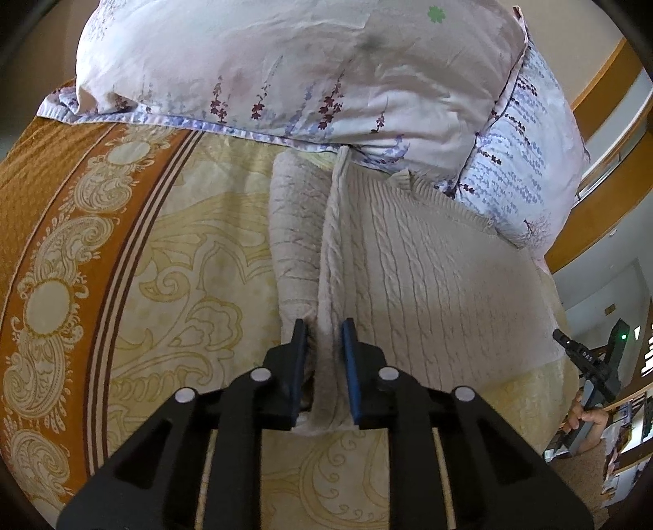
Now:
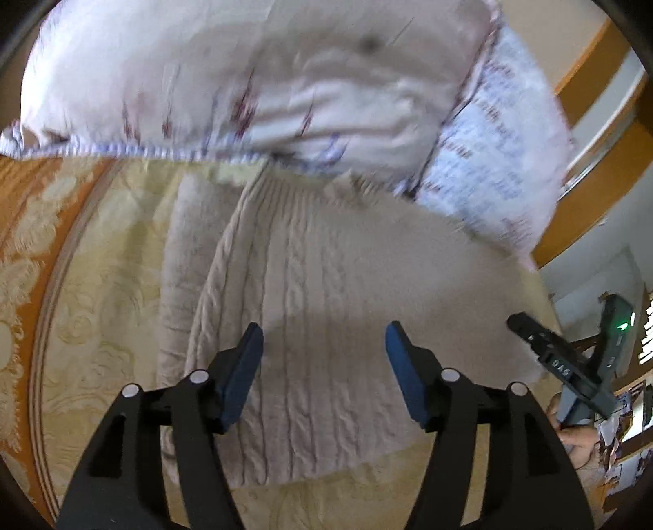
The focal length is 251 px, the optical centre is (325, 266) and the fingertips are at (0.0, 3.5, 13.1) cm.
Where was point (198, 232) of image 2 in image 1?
[304, 201]
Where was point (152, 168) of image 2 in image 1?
[233, 145]
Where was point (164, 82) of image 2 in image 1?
[265, 67]
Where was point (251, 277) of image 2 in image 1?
[355, 241]
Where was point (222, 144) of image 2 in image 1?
[306, 132]
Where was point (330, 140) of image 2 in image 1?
[395, 140]
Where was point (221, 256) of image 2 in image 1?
[334, 220]
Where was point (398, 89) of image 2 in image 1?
[450, 102]
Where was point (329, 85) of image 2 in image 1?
[399, 93]
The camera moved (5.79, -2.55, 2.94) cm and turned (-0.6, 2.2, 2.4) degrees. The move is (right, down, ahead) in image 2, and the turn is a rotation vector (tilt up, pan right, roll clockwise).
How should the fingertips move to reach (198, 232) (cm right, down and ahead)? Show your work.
Same point in image 1: (304, 201)
Lens distortion: too large to triangulate
Depth ≈ 14.5 cm
Right of the camera ≈ -8.1 cm
Down from the camera ≈ -2.2 cm
Offset = (right, down, depth) − fingertips = (-8.1, -2.2, 14.5) − (0.0, 3.5, 13.1) = (-8.1, -5.7, 1.4) cm
If I closed now, would that point be between the fingertips? no
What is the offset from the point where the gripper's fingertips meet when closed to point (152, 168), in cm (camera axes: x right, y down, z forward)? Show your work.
Same point in image 1: (233, 145)
Lens distortion: too large to triangulate
Depth ≈ 17.8 cm
Right of the camera ≈ -16.0 cm
Down from the camera ≈ -9.0 cm
Offset = (right, down, depth) − fingertips = (-16.0, -9.0, 17.8) − (0.0, 3.5, 13.1) = (-16.0, -12.5, 4.7) cm
If I closed now, would that point be between the fingertips? no
